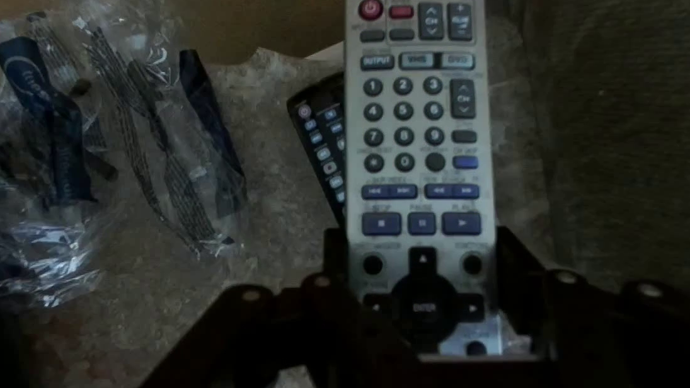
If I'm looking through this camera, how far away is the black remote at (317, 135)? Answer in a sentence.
The black remote at (317, 135) lies at roughly 28.6 centimeters from the camera.
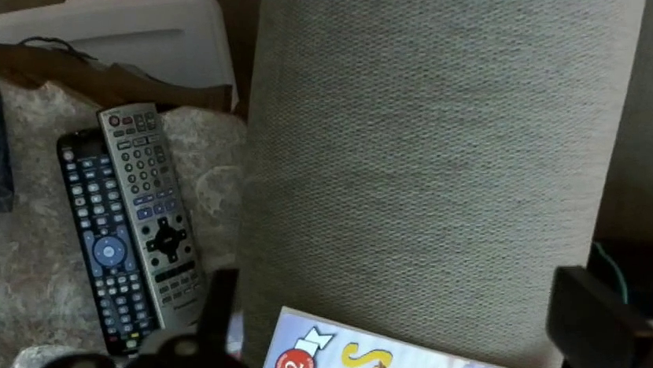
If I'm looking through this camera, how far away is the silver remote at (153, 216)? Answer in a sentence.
The silver remote at (153, 216) lies at roughly 47.9 centimeters from the camera.
